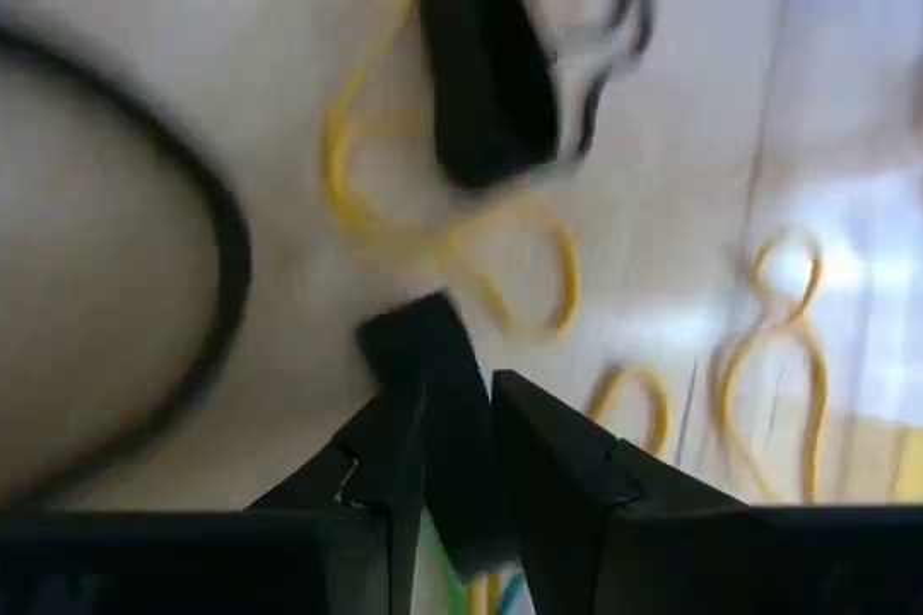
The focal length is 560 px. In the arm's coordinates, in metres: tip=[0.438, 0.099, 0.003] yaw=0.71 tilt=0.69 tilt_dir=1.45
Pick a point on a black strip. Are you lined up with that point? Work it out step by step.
Black strip: pixel (417, 344)
Going straight down, the gripper lands at: (466, 399)
Error right in the image: about -0.009 m
Error up in the image: about 0.011 m
Image right, in the arm's axes = (cos(yaw), sin(yaw)) = (cos(0.71), sin(0.71)) = (0.758, 0.652)
Image up, in the arm's axes = (-sin(yaw), cos(yaw)) = (-0.652, 0.758)
Move = error right * image right + error up * image up = -0.009 * (0.758, 0.652) + 0.011 * (-0.652, 0.758) = (-0.014, 0.002) m
Goal = tip + move = (0.438, 0.099) + (-0.014, 0.002) = (0.424, 0.101) m
Distance to move = sqrt((-0.014)^2 + 0.002^2) = 0.014 m
Lined up (within 0.02 m)? 0.014 < 0.02, so yes
